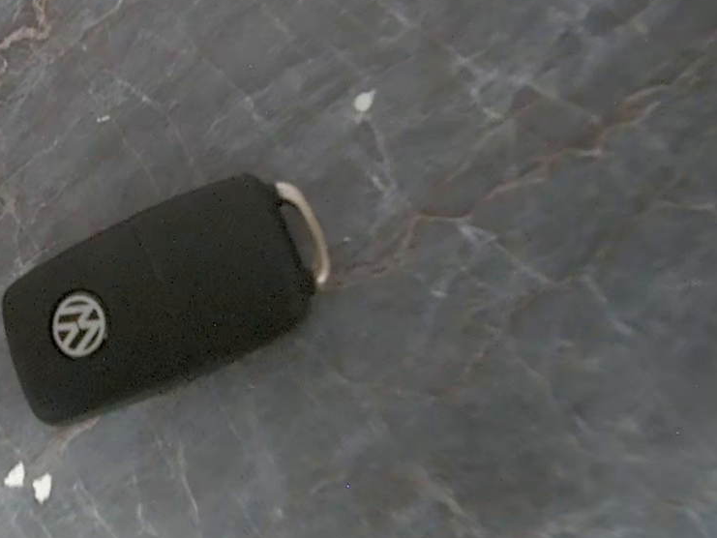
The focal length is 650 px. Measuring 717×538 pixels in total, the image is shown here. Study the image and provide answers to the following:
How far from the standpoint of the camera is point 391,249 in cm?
14.4

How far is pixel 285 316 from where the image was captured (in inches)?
5.03

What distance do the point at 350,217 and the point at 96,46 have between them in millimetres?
71

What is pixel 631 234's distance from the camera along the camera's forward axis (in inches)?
5.74

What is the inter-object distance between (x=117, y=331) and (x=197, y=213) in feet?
0.09

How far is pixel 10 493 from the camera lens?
133 mm

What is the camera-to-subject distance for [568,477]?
140mm

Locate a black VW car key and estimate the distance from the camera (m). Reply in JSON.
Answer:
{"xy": [158, 300], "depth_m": 0.125}

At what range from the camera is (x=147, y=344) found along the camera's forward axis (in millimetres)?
124

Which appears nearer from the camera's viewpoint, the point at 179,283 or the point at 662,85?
the point at 179,283

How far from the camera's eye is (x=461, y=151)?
0.15 m

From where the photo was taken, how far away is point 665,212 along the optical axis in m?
0.15

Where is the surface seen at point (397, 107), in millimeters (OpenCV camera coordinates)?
(6, -31, 148)

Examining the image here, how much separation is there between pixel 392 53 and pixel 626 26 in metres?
0.04

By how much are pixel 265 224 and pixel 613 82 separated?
0.07 metres

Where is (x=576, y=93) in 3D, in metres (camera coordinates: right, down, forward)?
(0.038, -0.031, 0.149)
